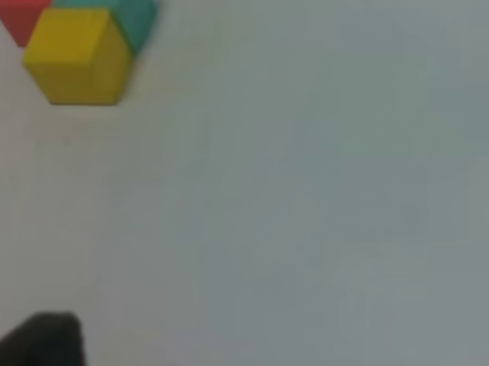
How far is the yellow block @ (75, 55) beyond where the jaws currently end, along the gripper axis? ~30.3 centimeters
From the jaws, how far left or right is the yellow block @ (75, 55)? Left by 12.6 centimeters
